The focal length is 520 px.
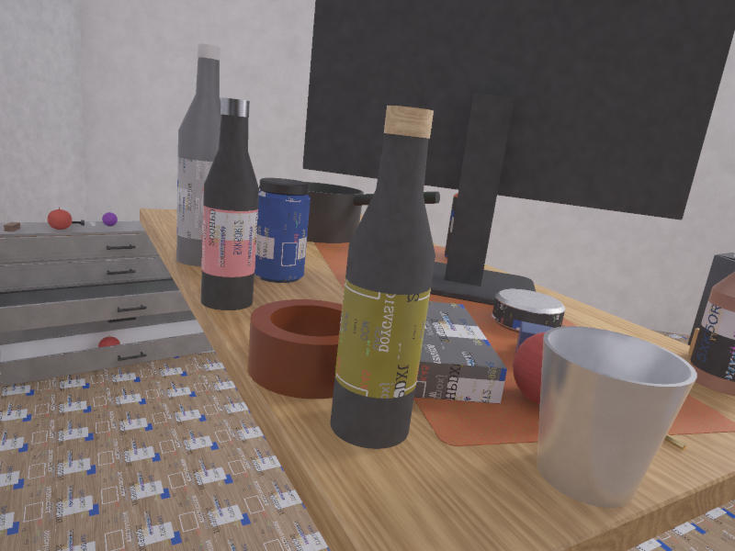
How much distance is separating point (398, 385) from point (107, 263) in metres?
1.98

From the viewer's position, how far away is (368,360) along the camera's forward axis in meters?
0.35

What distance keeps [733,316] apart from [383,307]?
391 millimetres

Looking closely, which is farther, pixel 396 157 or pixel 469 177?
pixel 469 177

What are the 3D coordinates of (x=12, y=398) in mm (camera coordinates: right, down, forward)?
(-1206, 417, 1757)

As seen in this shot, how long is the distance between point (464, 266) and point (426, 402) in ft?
1.21

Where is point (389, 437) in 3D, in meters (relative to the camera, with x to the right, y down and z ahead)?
(0.015, 0.115, 0.365)

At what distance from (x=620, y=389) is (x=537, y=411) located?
0.498ft

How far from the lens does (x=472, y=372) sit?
1.435ft

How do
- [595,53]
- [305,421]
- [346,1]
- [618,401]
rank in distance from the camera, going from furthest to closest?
[346,1], [595,53], [305,421], [618,401]

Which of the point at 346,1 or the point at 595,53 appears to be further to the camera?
the point at 346,1

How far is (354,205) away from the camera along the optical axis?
3.274 feet

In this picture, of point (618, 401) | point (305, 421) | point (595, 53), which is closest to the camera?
point (618, 401)

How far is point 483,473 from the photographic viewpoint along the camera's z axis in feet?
1.15

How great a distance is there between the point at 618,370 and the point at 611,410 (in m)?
0.08

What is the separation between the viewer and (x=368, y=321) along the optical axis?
341mm

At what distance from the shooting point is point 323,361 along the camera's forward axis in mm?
414

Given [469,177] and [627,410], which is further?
[469,177]

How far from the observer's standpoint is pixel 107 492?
1382mm

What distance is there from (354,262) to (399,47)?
1.704 feet

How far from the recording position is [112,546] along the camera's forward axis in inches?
47.86

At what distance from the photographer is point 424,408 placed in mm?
426

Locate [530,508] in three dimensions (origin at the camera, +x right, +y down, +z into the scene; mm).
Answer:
(102, 145, 323)
